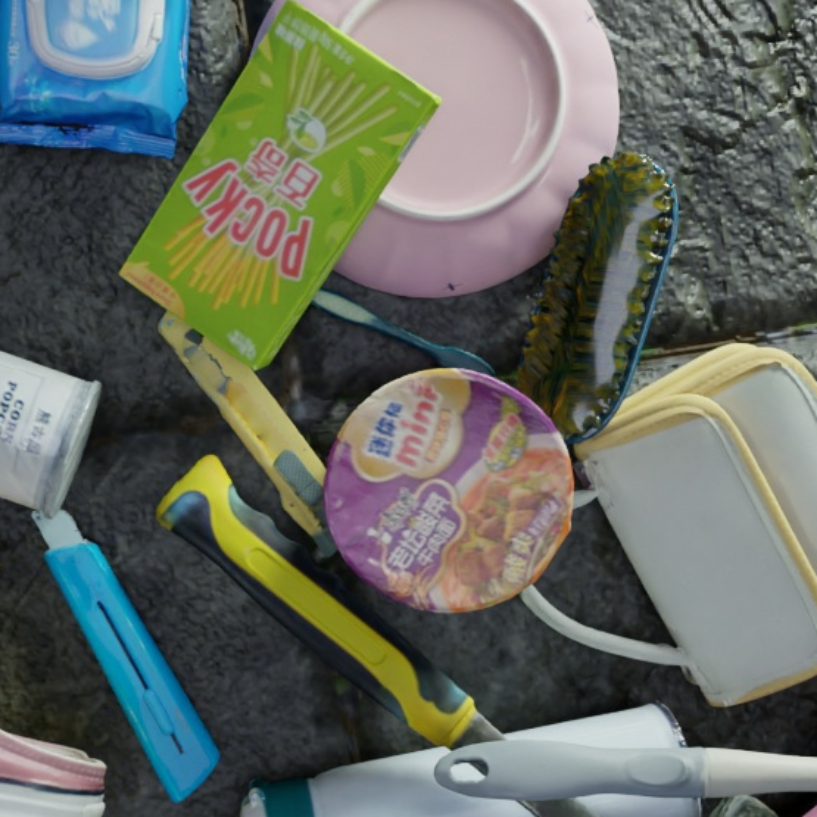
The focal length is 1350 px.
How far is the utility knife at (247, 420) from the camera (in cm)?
69.1
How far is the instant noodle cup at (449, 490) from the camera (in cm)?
64.8
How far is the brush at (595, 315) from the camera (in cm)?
66.3
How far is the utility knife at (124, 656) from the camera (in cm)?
68.9
